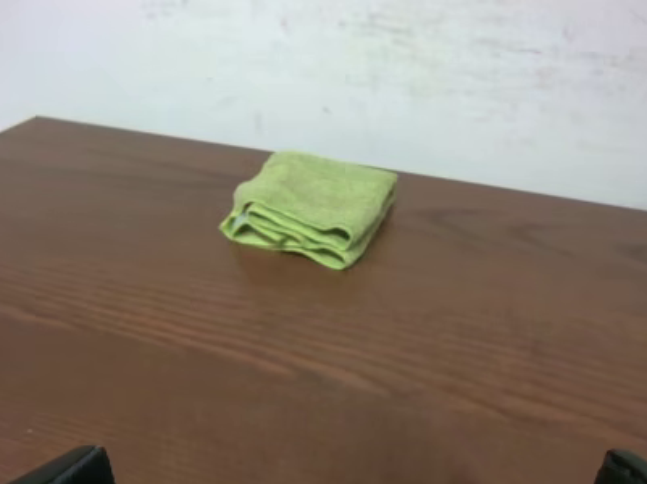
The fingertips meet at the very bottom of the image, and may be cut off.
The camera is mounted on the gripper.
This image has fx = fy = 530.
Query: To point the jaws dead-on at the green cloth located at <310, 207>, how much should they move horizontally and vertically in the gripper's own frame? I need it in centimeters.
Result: 3.5 left, then 6.4 down
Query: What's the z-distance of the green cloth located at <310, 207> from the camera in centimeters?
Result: 46.0
